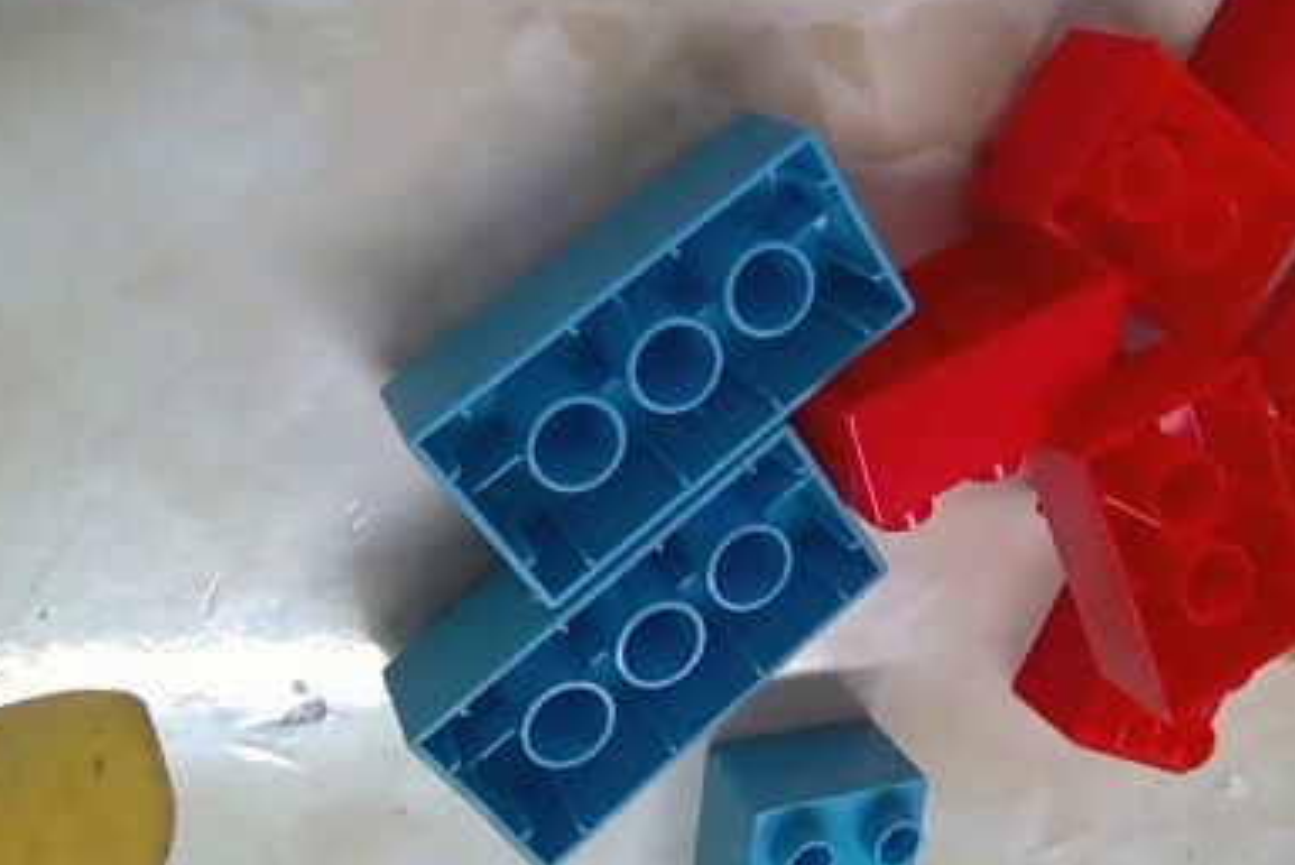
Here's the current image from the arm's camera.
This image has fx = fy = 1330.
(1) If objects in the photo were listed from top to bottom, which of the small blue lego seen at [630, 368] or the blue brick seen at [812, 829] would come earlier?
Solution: the small blue lego
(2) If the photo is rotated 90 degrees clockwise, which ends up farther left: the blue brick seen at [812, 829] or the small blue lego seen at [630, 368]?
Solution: the blue brick
